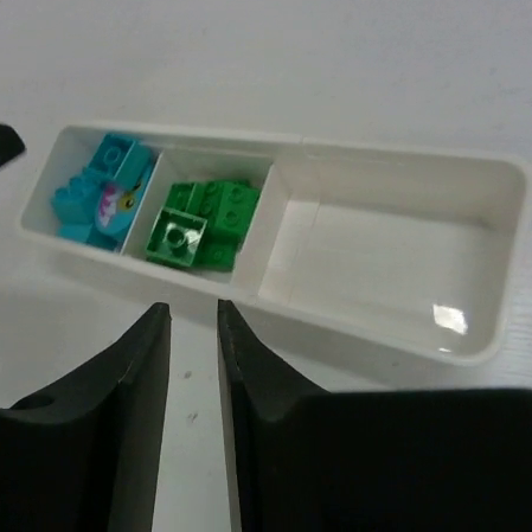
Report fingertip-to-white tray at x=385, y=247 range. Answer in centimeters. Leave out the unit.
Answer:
16.8
